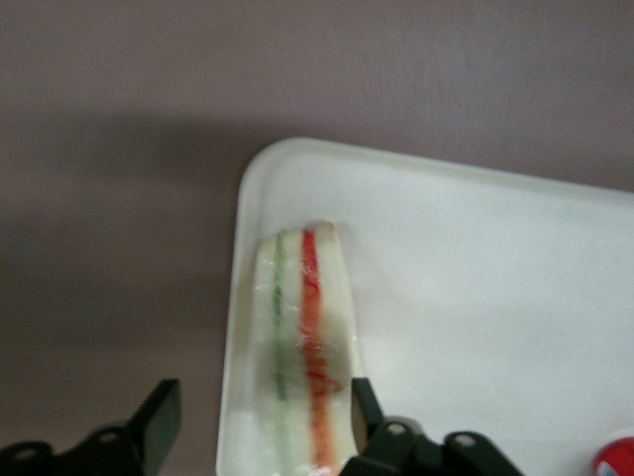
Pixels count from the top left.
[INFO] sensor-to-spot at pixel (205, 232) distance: 24 centimeters.
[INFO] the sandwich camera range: 21 centimeters.
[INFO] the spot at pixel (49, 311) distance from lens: 25 centimeters.
